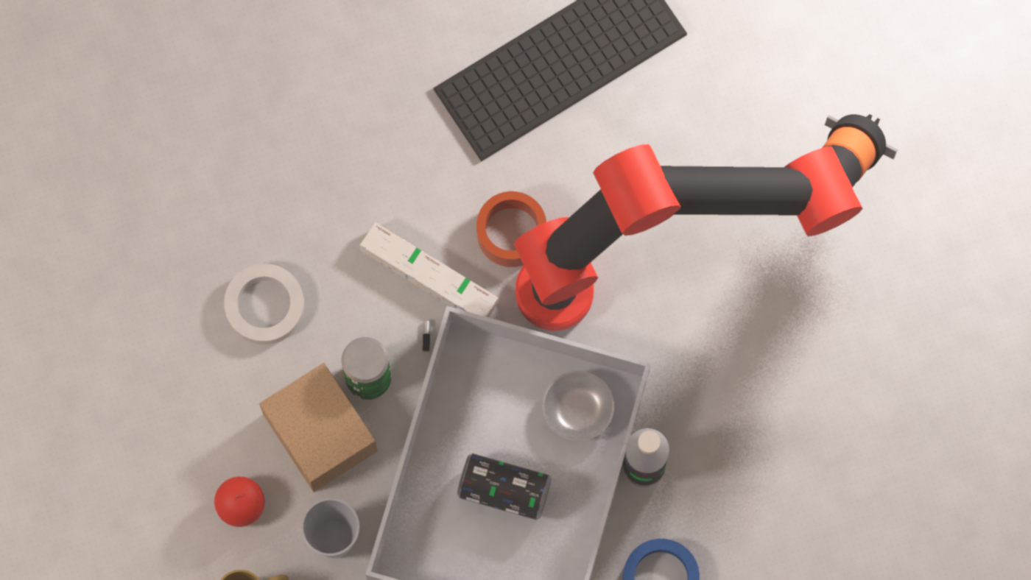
Prompt: From where this photo was taken, how far away is point <111, 363>? Measure in centimetres.
Response: 487 cm

Prompt: how far is the battery at pixel <426, 336> from point <133, 160> in real life
Measure in centimetres.
Response: 50 cm

Prompt: Report the depth value at the battery at pixel <426, 336>. Measure in centimetres.
Response: 487 cm

Prompt: From the bottle at pixel <646, 457>, how far is the box at pixel <427, 272>? Measure in centimetres.
Response: 44 cm

